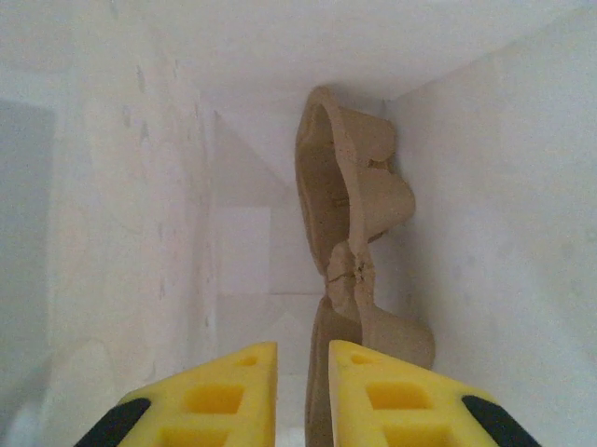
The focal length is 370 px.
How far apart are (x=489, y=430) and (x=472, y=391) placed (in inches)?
0.45

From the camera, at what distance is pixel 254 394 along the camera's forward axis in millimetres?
65

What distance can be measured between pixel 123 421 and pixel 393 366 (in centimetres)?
5.0

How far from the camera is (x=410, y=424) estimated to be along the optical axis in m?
0.058

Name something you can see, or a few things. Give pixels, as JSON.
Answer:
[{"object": "carrier", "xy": [359, 205]}]

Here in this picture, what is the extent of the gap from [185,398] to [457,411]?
4.7 centimetres

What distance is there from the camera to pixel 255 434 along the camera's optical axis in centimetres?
5.6

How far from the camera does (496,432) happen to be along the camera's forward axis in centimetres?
5.4

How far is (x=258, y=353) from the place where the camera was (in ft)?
0.269

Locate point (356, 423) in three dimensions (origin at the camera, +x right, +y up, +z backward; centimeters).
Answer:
(0.9, -3.2, -5.7)

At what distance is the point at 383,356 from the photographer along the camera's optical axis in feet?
0.261

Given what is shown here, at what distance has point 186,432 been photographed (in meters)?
0.058

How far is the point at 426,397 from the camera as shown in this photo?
6.6 cm

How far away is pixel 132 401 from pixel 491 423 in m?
0.059

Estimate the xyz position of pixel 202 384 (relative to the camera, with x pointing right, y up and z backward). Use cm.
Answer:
(-1.9, -3.2, -7.0)
